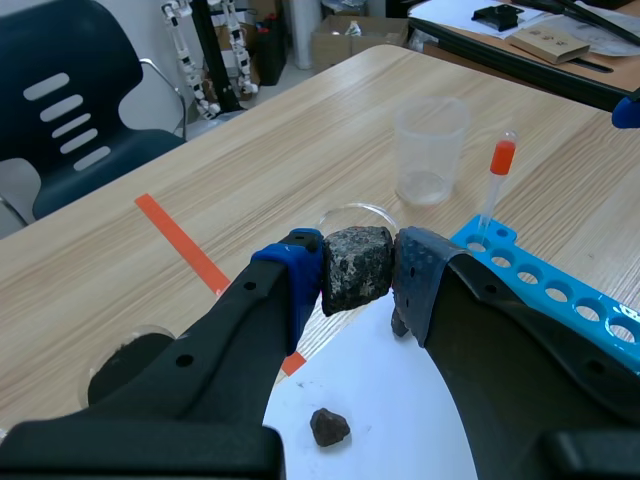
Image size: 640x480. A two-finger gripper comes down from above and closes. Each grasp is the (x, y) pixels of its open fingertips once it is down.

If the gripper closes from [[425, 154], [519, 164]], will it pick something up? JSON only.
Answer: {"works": false, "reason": "finger_hits_object"}

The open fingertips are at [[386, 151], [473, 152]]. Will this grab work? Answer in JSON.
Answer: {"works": true}

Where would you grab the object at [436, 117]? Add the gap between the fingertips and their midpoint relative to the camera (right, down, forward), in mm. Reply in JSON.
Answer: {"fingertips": [[386, 135], [472, 141]], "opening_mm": 90, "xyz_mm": [112, -116, 419]}

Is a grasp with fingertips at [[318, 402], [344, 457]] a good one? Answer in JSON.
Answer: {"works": true}

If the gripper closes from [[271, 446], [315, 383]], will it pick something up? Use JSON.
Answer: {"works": false, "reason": "misses"}

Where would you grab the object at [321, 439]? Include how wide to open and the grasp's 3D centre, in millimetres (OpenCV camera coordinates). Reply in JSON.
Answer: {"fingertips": [[298, 437], [361, 419]], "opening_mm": 49, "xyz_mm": [5, 137, 295]}

